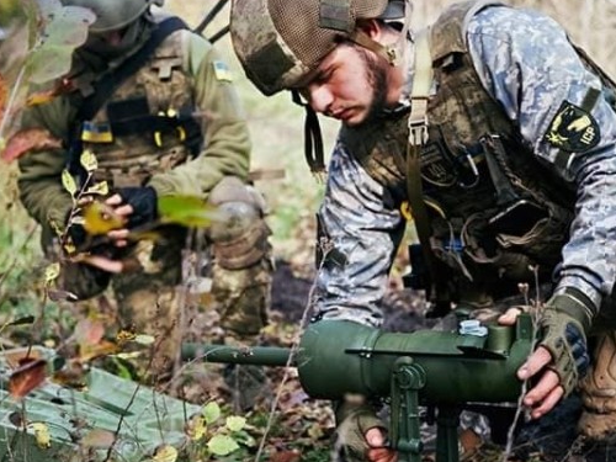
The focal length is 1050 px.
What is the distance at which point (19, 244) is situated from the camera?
6473 mm

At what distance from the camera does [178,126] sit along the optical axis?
455 cm

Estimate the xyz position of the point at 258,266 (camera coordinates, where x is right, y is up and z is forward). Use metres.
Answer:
(-0.20, -0.15, 4.28)

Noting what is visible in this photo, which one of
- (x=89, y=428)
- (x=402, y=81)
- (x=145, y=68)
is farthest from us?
(x=145, y=68)

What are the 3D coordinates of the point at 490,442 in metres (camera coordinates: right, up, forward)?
(0.59, -0.69, 3.40)

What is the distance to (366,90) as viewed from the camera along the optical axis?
112 inches

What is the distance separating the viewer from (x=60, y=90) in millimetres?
2141

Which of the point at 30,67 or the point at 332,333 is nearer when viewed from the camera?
the point at 30,67

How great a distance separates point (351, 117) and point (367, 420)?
821mm

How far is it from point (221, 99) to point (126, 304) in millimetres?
981

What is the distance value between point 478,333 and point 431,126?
73 cm

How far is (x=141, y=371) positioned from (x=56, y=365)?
1.56ft

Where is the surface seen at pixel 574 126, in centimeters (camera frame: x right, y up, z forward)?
(68, 27, 269)

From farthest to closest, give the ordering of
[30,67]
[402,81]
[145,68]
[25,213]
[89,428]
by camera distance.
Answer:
[25,213] > [145,68] > [402,81] > [89,428] > [30,67]

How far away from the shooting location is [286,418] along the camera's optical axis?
12.9ft

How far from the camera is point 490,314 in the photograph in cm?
319

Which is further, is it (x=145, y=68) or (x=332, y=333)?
(x=145, y=68)

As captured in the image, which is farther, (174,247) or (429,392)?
(174,247)

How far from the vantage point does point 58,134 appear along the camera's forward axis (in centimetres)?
460

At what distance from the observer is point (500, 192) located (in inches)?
117

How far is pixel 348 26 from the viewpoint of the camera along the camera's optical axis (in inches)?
107

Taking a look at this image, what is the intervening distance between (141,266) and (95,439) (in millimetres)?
2340

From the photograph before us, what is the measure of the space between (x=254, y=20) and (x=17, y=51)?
3.99 ft
